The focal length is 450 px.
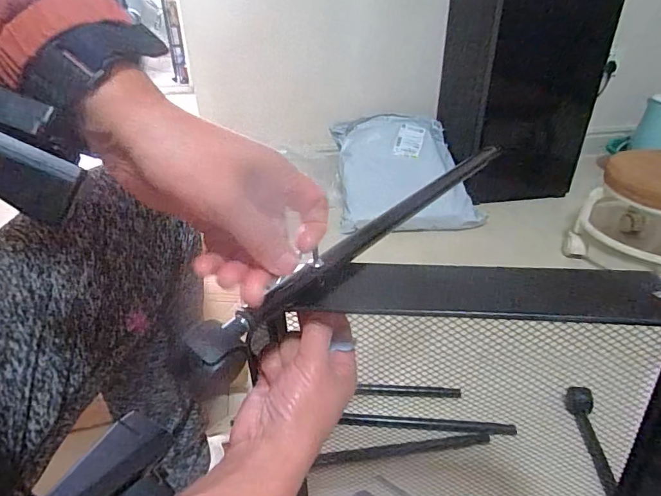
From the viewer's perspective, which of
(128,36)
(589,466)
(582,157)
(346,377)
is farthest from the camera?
(582,157)

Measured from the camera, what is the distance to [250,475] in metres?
0.24

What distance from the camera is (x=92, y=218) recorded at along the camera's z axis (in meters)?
0.35

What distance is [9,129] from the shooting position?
0.629ft

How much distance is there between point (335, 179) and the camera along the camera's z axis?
4.573 feet

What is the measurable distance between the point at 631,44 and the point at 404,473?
6.023ft

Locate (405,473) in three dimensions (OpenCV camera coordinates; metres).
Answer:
(0.103, 0.309, 0.618)

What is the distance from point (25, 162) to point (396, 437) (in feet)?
1.99

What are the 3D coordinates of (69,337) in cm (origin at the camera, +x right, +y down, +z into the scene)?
(-19.9, 6.8, 34.3)

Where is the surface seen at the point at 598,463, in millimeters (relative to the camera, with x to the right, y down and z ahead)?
(371, 299, 625)

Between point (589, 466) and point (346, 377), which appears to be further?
point (589, 466)

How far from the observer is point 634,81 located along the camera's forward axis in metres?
1.71

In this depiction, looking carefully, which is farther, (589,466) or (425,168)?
(425,168)

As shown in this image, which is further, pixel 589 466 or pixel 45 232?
pixel 589 466

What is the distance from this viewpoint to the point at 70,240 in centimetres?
34.5

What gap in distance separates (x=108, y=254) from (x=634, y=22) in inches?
79.82

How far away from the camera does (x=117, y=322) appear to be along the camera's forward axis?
36.1cm

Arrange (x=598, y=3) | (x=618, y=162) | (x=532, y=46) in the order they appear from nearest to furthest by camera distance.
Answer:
(x=618, y=162), (x=598, y=3), (x=532, y=46)

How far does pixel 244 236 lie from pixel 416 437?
1.777ft

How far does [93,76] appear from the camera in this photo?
207 mm

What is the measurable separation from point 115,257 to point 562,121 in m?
1.65

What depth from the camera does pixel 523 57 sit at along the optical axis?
1.52m

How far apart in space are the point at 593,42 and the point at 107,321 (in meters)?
1.57
